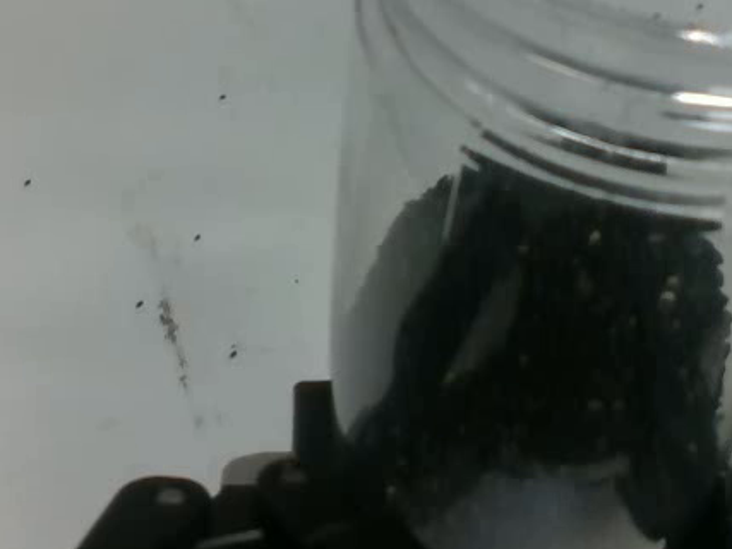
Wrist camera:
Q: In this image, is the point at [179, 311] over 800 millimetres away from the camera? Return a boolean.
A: False
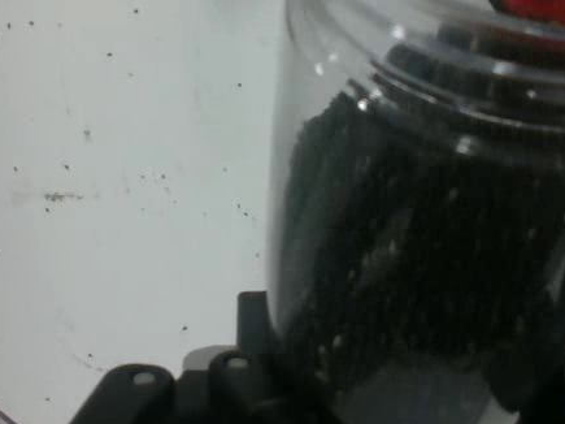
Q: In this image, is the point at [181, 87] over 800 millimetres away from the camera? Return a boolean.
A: False
